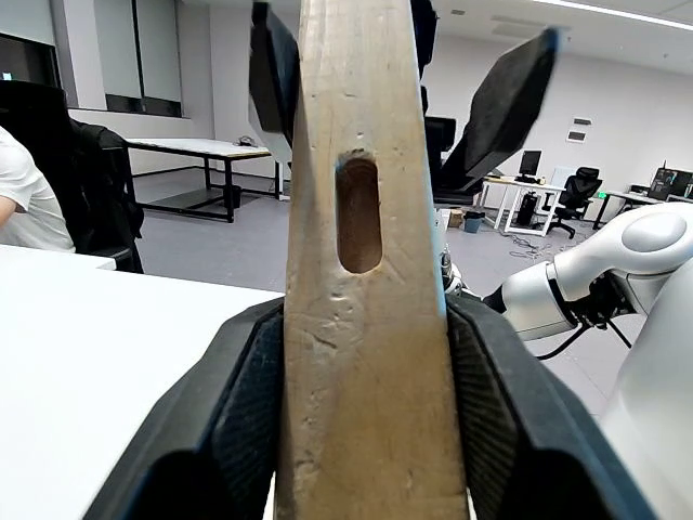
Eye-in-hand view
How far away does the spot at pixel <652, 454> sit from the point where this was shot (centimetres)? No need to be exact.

23 cm

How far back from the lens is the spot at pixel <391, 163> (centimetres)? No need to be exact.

9 cm

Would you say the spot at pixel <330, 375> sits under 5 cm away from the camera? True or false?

false

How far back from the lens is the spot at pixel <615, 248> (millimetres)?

302 mm

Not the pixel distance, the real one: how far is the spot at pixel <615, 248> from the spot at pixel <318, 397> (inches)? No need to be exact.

13 in

